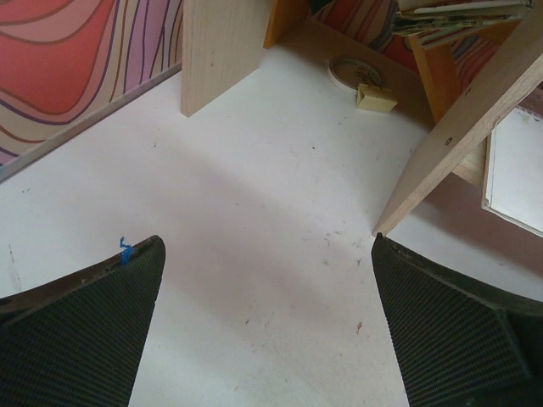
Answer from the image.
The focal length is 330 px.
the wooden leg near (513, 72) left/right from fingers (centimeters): 16.0 to the right
